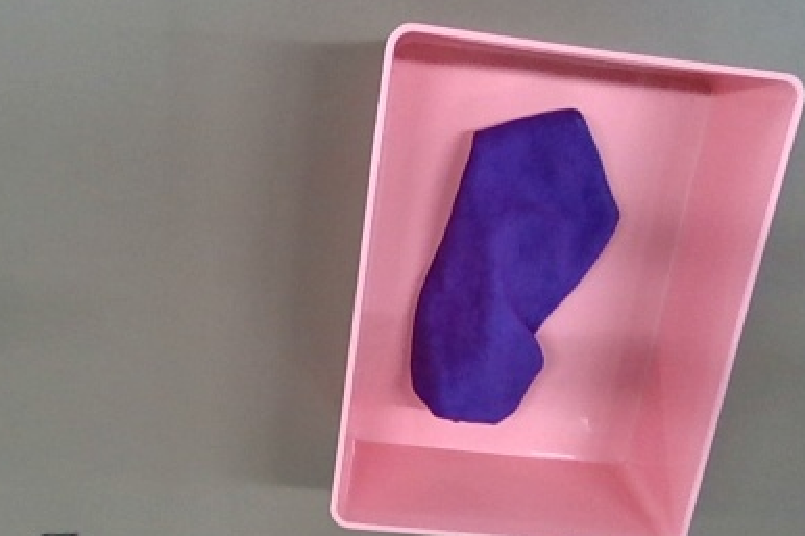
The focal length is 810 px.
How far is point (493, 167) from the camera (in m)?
0.55
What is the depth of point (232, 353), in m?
0.60
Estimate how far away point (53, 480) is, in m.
0.63
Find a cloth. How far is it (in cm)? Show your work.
Location: (514, 261)
Opposite edges: (462, 423), (569, 109)
Size in pixels = √((569 − 462)² + (423 − 109)²) = 332 px
True size ≈ 23.0 cm
Depth = focal length × true size / size in pixels = 810 × 23.0 / 332 = 56.1 cm
